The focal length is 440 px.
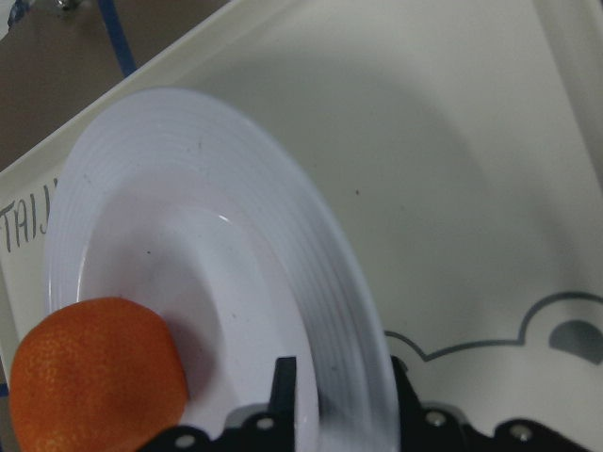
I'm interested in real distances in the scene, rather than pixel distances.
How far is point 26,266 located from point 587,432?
1.062 ft

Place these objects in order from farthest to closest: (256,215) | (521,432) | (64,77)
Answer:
(64,77), (256,215), (521,432)

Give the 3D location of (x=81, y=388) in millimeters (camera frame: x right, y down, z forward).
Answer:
(-77, 56, 151)

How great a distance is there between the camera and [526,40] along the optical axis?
0.147 meters

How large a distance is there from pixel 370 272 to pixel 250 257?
5.0cm

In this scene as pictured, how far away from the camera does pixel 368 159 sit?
0.575 ft

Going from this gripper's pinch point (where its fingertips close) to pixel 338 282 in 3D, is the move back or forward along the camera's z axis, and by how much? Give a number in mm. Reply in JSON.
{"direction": "back", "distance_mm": 42}

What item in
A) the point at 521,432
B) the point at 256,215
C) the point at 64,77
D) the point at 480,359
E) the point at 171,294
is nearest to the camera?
the point at 521,432

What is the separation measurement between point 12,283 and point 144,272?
0.561 ft

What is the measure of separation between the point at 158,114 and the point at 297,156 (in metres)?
0.064

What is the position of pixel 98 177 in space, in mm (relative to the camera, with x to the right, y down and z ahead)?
(-85, -20, 181)

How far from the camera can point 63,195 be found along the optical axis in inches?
7.76

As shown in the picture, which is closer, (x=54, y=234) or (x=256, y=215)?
(x=256, y=215)

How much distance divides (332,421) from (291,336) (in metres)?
0.043

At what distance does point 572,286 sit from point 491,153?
0.052 metres

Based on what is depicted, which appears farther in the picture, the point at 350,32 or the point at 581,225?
the point at 350,32

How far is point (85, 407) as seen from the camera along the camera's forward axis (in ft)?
0.490

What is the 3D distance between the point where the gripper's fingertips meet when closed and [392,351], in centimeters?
3.0

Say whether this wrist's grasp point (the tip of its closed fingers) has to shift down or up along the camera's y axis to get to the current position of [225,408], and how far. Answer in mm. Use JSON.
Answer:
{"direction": "down", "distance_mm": 21}

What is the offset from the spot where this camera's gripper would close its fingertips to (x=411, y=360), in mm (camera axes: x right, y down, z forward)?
(31, -4, 14)

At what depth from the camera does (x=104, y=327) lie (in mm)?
166

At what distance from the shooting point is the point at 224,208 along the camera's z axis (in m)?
0.160

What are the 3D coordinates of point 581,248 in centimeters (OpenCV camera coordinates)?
(9.1, 0.7, 14.3)

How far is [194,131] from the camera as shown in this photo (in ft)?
0.457

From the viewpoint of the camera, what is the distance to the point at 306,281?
0.405 feet

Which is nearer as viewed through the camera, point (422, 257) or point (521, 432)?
point (521, 432)

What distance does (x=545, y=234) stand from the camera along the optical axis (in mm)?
148
